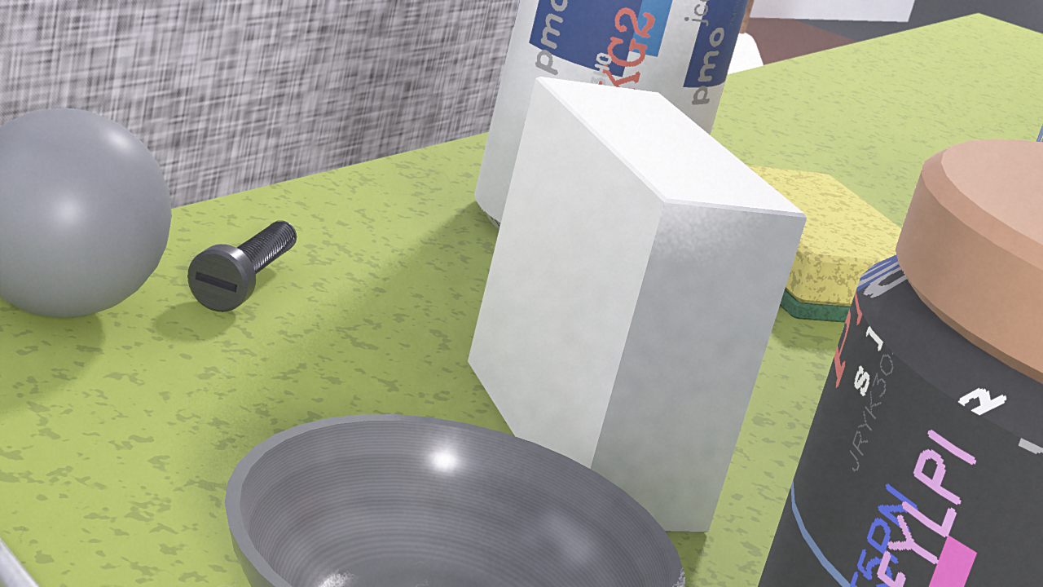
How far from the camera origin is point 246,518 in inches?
13.40

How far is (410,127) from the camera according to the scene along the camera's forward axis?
118.6 cm

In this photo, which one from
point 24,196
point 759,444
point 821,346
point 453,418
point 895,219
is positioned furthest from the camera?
point 895,219

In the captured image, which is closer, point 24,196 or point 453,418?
point 24,196

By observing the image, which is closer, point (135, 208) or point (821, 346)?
point (135, 208)

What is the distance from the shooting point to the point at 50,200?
42.1 cm

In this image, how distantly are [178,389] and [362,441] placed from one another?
0.076 m

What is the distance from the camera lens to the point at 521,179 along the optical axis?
0.460 m

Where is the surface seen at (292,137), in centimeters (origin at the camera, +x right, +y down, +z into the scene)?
(-14.8, -10.1, 106.7)

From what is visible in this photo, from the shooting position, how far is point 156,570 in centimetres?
35.5

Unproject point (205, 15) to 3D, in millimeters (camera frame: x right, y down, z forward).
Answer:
(-181, -160, 948)

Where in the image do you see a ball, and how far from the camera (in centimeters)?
(77, 213), 42.3 centimeters

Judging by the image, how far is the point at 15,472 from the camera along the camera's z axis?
1.239 feet

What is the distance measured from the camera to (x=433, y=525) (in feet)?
1.253

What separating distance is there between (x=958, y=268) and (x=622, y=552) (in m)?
0.182

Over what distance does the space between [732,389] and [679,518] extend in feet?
0.123

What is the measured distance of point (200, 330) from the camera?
0.468 metres

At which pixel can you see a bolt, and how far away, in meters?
[236, 267], 0.474 meters

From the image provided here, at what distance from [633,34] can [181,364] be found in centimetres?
19.8
